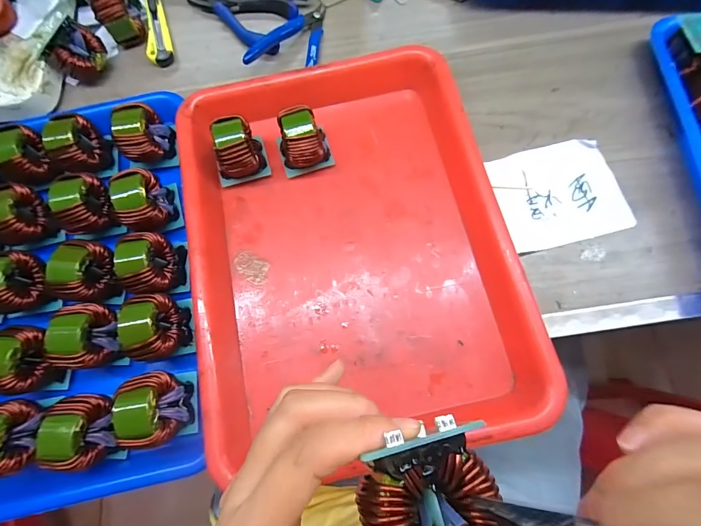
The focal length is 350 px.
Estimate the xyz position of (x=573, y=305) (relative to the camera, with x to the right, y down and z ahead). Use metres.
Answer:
(0.185, 0.035, 0.292)

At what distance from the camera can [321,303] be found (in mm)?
300

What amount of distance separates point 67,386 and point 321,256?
9.11 inches

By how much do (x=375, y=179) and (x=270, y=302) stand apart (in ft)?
0.483

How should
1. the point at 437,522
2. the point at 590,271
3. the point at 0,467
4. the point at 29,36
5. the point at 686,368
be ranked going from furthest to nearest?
the point at 686,368, the point at 29,36, the point at 590,271, the point at 0,467, the point at 437,522

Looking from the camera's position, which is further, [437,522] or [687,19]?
[687,19]

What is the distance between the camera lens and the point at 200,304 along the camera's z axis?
26.9cm

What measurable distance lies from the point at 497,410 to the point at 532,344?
0.178 feet

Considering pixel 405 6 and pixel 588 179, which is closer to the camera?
pixel 588 179

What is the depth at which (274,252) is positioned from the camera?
0.315m

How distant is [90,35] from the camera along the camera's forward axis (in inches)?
14.21

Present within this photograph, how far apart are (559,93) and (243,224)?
34.0 centimetres

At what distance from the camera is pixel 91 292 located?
28.1cm

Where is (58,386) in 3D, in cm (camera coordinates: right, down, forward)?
(-23.7, 10.0, 28.6)

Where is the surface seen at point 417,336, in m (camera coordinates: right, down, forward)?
(0.055, 0.060, 0.287)

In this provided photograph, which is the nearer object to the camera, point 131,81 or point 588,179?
point 588,179

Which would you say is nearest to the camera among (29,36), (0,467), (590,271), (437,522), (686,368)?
(437,522)

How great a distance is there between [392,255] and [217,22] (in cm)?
34.3

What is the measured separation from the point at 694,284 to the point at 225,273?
1.301 feet

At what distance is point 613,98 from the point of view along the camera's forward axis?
0.357 metres

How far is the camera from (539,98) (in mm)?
356

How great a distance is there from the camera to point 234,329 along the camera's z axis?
29.2cm

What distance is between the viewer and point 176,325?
0.930 ft
